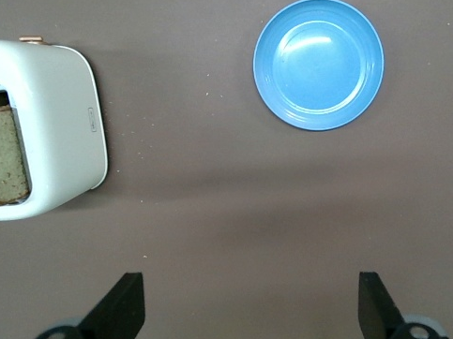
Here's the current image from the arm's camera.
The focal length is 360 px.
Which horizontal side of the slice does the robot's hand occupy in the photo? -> Right
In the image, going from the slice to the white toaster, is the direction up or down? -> Up
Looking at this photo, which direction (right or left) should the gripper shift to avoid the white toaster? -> Right
